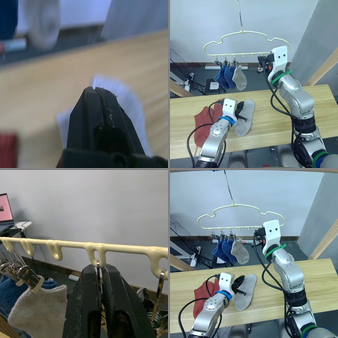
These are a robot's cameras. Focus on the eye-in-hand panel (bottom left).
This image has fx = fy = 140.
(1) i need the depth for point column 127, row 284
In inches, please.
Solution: 2.9
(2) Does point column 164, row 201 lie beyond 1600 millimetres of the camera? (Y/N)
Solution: N
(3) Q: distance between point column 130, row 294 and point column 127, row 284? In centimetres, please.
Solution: 0.7
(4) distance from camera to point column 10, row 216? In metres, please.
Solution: 1.055
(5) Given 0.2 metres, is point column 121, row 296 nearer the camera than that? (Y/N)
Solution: Y
